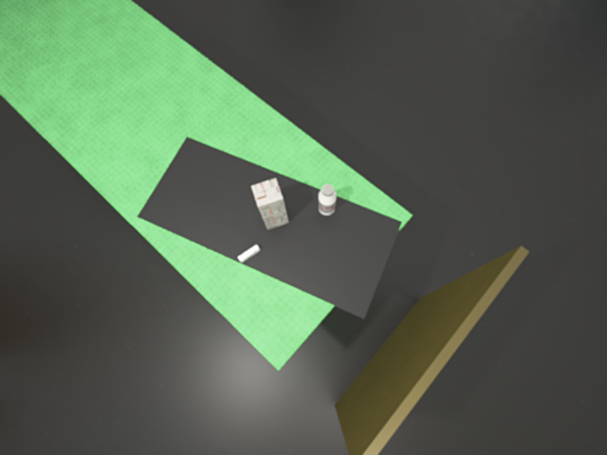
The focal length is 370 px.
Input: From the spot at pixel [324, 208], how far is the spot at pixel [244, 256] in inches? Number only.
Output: 10
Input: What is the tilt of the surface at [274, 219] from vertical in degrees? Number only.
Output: 0
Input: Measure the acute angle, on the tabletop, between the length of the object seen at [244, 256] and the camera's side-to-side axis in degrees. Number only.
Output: 35
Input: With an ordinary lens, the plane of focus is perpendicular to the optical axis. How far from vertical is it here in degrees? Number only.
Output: 71
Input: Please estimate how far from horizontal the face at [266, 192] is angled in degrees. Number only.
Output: 0
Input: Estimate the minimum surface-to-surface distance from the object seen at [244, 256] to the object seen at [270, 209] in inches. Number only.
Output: 2
